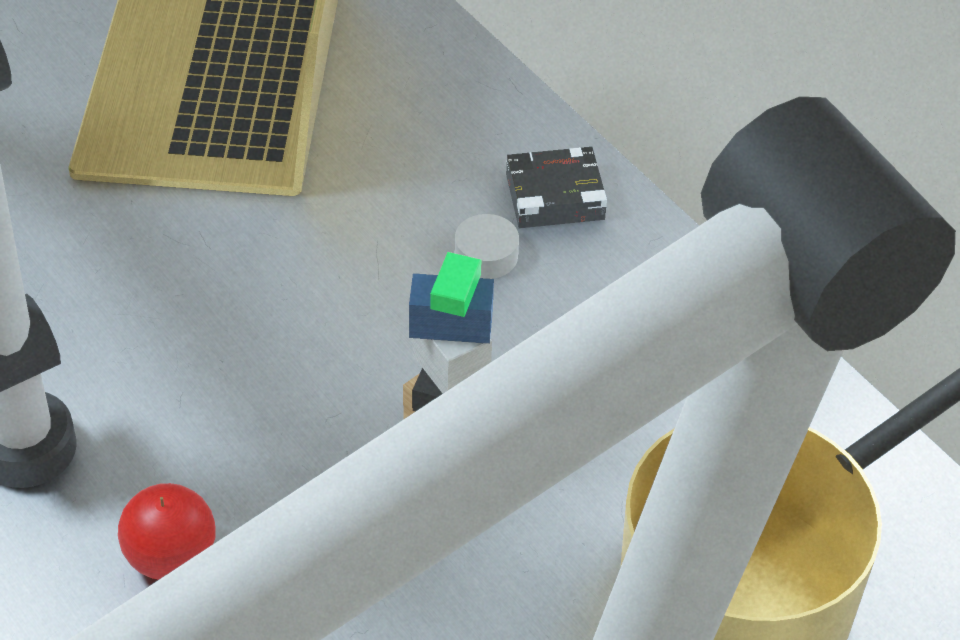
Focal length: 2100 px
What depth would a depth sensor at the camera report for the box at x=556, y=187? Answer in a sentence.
Along the camera's viewing axis, the box at x=556, y=187 is 1.99m out.
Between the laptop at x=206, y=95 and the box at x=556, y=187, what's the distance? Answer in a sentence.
Taking depth into account, the laptop at x=206, y=95 and the box at x=556, y=187 are 0.37m apart.
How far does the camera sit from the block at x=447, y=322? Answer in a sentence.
In this image, the depth of the block at x=447, y=322 is roughly 1.70m.
